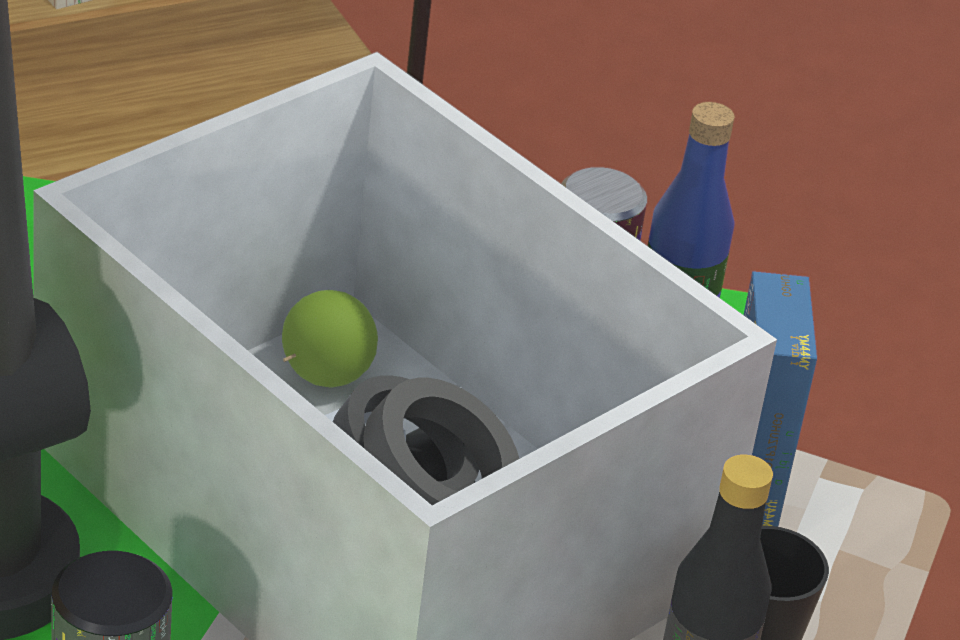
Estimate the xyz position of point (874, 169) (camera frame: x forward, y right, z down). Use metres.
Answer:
(3.641, 0.522, -0.199)

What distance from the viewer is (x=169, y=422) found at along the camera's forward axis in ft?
5.91

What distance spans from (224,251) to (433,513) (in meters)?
0.42

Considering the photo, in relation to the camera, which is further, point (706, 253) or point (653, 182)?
point (653, 182)

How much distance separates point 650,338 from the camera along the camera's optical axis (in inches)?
73.10

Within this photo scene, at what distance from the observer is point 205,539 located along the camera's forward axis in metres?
1.82

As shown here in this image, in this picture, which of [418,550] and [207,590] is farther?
[207,590]

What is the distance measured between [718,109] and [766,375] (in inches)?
9.83

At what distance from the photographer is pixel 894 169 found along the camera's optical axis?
3.65 meters

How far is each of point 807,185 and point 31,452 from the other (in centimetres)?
199.5

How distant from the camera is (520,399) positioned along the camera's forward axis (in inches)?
78.60

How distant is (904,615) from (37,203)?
658 millimetres

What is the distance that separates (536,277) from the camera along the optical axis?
1.93 meters

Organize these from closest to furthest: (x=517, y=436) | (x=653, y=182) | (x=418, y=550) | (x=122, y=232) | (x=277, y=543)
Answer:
1. (x=418, y=550)
2. (x=277, y=543)
3. (x=122, y=232)
4. (x=517, y=436)
5. (x=653, y=182)

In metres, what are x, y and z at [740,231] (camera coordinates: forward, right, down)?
(3.503, 0.332, -0.113)

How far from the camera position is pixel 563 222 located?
188.2 centimetres

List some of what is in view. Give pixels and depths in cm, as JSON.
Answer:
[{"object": "bottle", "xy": [726, 563], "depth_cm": 168.3}]

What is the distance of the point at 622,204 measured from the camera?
2046 millimetres
